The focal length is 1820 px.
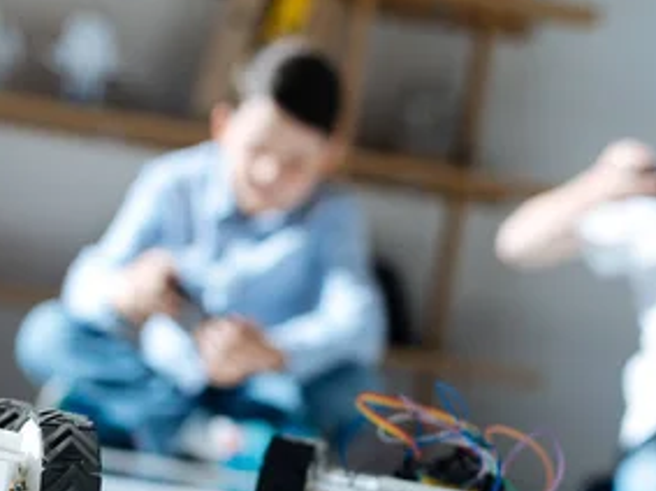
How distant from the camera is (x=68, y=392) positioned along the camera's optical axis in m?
3.28

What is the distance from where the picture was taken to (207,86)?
397cm

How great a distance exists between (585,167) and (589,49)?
0.28 m

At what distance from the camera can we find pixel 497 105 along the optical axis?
4.36m

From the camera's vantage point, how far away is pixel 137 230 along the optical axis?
330cm

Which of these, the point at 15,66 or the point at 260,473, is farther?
the point at 15,66

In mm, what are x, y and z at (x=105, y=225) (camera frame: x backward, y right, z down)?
(-4257, -522, -46)

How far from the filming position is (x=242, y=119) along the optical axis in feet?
10.7

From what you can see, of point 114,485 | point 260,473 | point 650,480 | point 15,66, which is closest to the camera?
point 260,473

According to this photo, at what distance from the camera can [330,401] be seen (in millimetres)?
3323

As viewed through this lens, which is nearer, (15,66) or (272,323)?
(272,323)

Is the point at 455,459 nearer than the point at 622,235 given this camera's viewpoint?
Yes

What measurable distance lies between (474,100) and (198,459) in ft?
4.05

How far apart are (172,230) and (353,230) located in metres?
0.33

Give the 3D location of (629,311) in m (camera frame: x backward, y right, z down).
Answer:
(-4.38, 0.72, 0.16)

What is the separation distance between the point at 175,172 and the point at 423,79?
114 centimetres

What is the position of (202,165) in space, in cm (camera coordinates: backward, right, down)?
(-338, -23, -15)

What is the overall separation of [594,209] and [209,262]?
729 mm

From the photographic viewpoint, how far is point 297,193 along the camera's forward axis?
3.32m

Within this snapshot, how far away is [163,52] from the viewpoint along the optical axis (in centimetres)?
426

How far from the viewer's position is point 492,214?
4332 mm

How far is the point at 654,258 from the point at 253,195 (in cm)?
73

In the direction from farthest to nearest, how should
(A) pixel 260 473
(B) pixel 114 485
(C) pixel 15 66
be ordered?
(C) pixel 15 66 → (B) pixel 114 485 → (A) pixel 260 473
